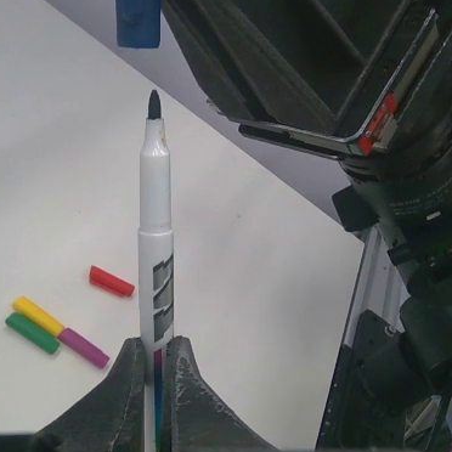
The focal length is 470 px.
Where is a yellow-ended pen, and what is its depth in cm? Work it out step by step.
Position in the image: (24, 306)
Endpoints: (16, 301), (62, 331)
Apparent size = sqrt((62 - 16)^2 + (331 - 301)^2) = 55 px
True size ≈ 4.1 cm
Depth = focal length * true size / apparent size = 470 * 4.1 / 55 = 35.0 cm
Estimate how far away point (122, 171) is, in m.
0.517
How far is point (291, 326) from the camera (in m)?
0.494
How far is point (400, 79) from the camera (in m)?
0.144
